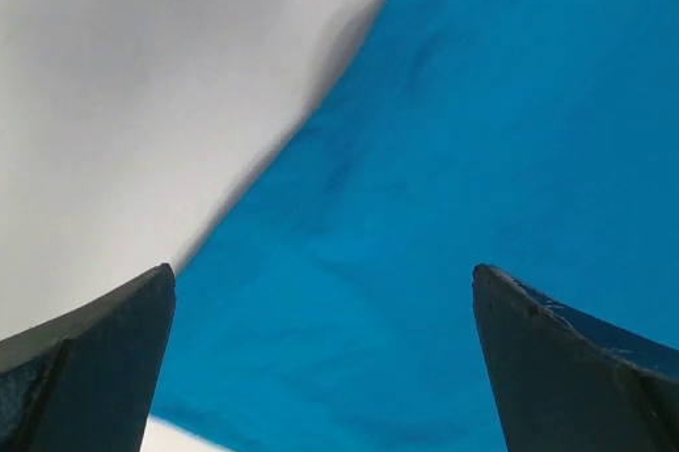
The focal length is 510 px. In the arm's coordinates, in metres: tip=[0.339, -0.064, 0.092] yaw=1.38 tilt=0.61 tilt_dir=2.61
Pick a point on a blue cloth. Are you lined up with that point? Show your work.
Blue cloth: pixel (530, 118)
Going straight down, the gripper lands at: (279, 200)
Offset right in the picture ≈ 0.120 m
Offset up in the picture ≈ 0.032 m
Picture right, in the arm's axes = (cos(yaw), sin(yaw)) = (cos(1.38), sin(1.38)) = (0.190, 0.982)
Picture up, in the arm's axes = (-sin(yaw), cos(yaw)) = (-0.982, 0.190)
Move = offset right × picture right + offset up × picture up = 0.120 × (0.190, 0.982) + 0.032 × (-0.982, 0.190) = (-0.009, 0.124) m
New position = tip + move = (0.339, -0.064) + (-0.009, 0.124) = (0.330, 0.060) m
Distance to move = √((-0.009)² + 0.124²) = 0.124 m
Lined up (within 0.02 m)? 0.124 ≥ 0.02, so no
